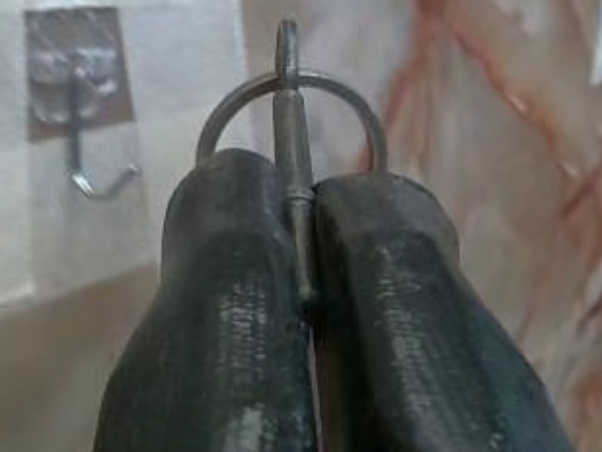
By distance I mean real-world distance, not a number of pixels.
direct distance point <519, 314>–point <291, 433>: 0.285 m.
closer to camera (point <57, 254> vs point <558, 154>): Point <57, 254>.
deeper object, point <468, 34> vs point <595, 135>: Point <595, 135>.
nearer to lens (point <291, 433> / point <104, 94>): Point <291, 433>.
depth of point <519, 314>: 0.329 m.
